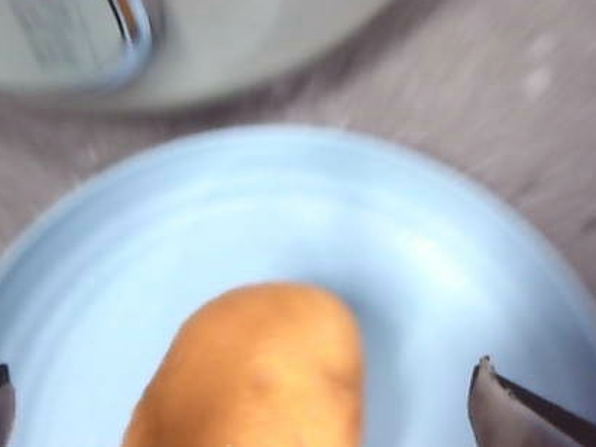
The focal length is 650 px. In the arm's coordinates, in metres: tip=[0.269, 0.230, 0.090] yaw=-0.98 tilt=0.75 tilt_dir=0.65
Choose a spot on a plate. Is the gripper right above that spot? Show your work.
Plate: pixel (450, 275)
Where the gripper would land: (247, 400)
Error right in the picture ~ 0.063 m
Error up in the picture ~ 0.048 m
Picture right, in the arm's axes = (cos(yaw), sin(yaw)) = (cos(-0.98), sin(-0.98)) = (0.557, -0.830)
Picture up, in the arm's axes = (-sin(yaw), cos(yaw)) = (0.830, 0.557)
Move = error right * picture right + error up * picture up = 0.063 * (0.557, -0.830) + 0.048 * (0.830, 0.557) = (0.075, -0.026) m
New position = tip + move = (0.269, 0.230) + (0.075, -0.026) = (0.344, 0.204) m
Distance to move = sqrt(0.075**2 + (-0.026)**2) = 0.079 m
Lined up (within 0.02 m)? 0.079 >= 0.02, so no
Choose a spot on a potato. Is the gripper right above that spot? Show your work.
Potato: pixel (248, 433)
Where the gripper would land: (247, 400)
Error right in the picture ~ 0.000 m
Error up in the picture ~ -0.009 m
Picture right, in the arm's axes = (cos(yaw), sin(yaw)) = (cos(-0.98), sin(-0.98)) = (0.557, -0.830)
Picture up, in the arm's axes = (-sin(yaw), cos(yaw)) = (0.830, 0.557)
Move = error right * picture right + error up * picture up = 0.000 * (0.557, -0.830) + (-0.009) * (0.830, 0.557) = (-0.007, -0.005) m
New position = tip + move = (0.269, 0.230) + (-0.007, -0.005) = (0.262, 0.225) m
Distance to move = sqrt((-0.007)**2 + (-0.005)**2) = 0.009 m
Lined up (within 0.02 m)? 0.009 < 0.02, so yes
